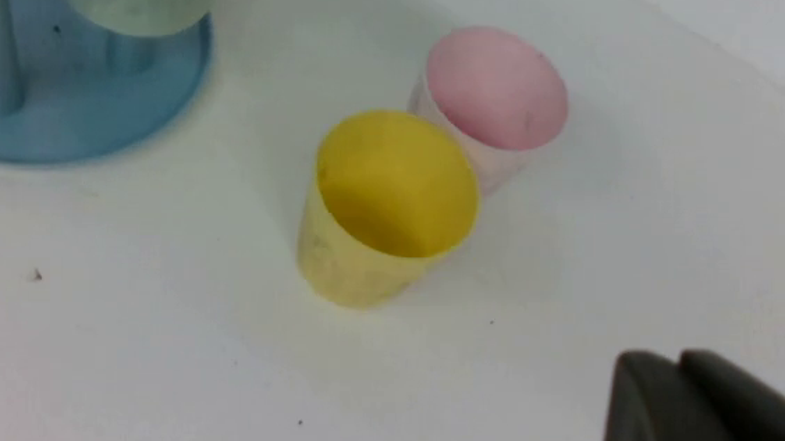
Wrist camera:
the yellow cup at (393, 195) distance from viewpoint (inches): 17
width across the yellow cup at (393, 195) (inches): 3
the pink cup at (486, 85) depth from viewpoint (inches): 18
